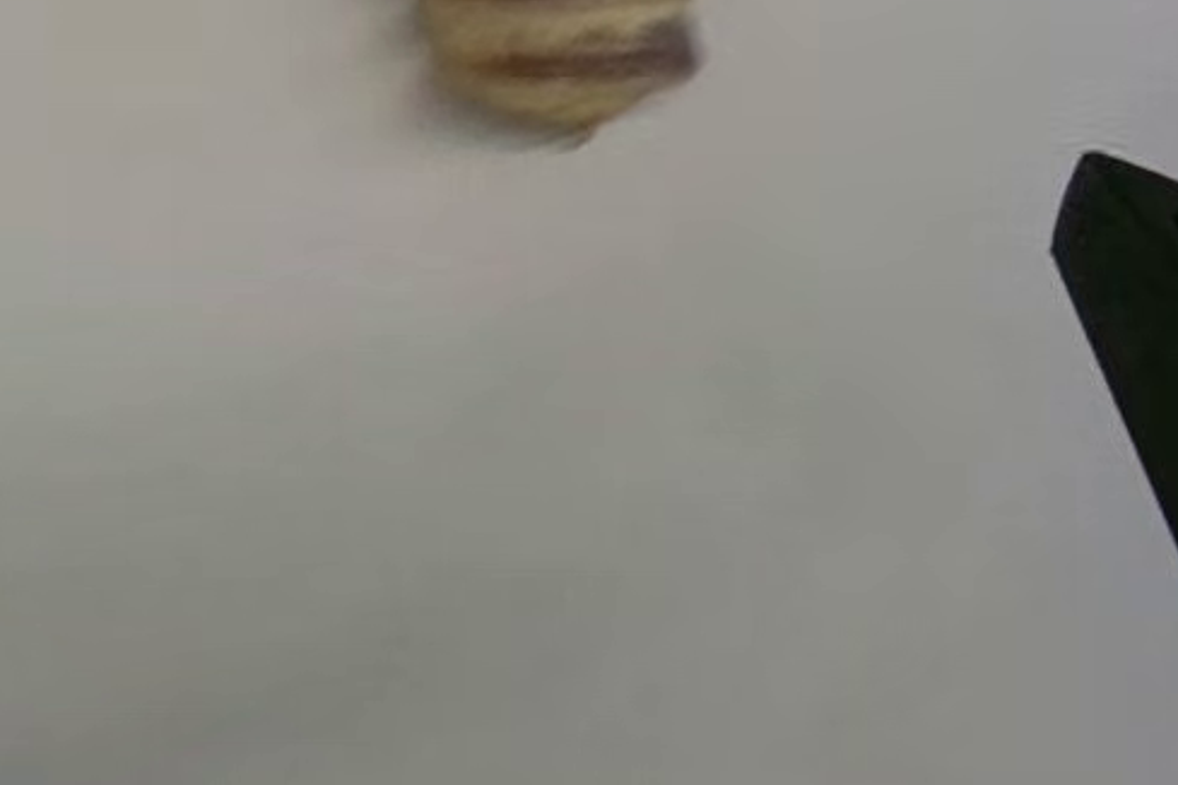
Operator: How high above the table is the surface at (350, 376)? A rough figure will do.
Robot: Relative to the table, the height of the surface at (350, 376) is 0 cm.
